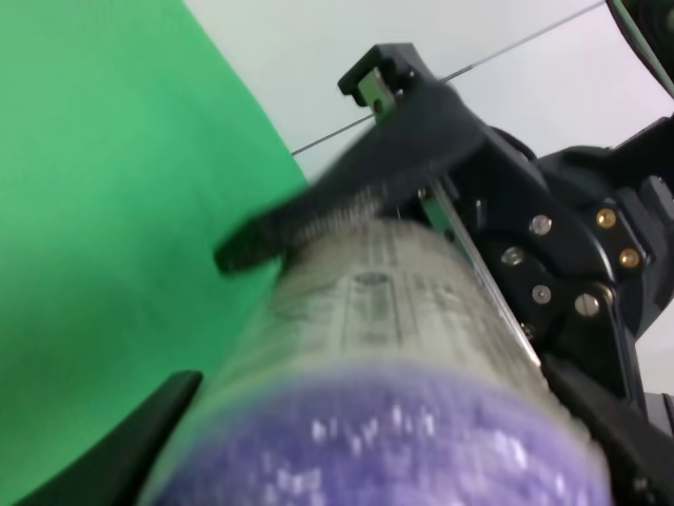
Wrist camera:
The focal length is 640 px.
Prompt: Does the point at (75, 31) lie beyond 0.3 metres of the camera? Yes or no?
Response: Yes

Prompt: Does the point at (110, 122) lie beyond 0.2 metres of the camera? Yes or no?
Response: Yes

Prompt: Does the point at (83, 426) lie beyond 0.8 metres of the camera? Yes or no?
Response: No

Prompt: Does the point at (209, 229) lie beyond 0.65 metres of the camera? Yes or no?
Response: No

